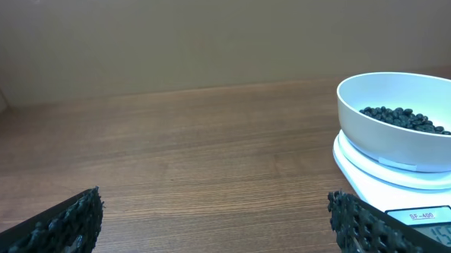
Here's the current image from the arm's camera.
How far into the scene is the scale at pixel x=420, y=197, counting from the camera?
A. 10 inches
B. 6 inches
A
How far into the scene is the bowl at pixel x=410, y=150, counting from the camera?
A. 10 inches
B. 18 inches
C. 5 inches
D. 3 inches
A
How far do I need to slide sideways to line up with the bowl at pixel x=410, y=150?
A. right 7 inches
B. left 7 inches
A
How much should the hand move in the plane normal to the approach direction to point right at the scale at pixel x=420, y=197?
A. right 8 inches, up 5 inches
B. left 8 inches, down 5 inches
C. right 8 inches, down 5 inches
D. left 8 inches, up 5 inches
C
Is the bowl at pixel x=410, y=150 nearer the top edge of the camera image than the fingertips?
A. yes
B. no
A
